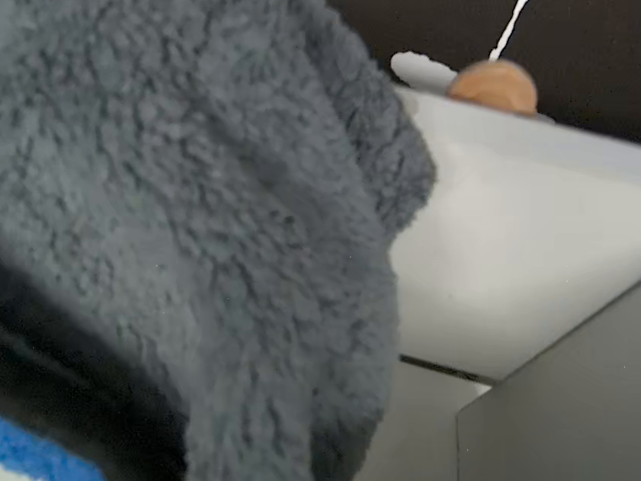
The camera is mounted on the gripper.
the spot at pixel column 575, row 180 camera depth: 10.6 cm
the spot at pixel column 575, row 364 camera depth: 14.0 cm
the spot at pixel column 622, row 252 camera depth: 11.9 cm
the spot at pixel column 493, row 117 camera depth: 10.5 cm
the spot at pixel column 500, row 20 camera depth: 32.4 cm
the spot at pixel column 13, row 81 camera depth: 6.4 cm
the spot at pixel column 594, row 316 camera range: 13.7 cm
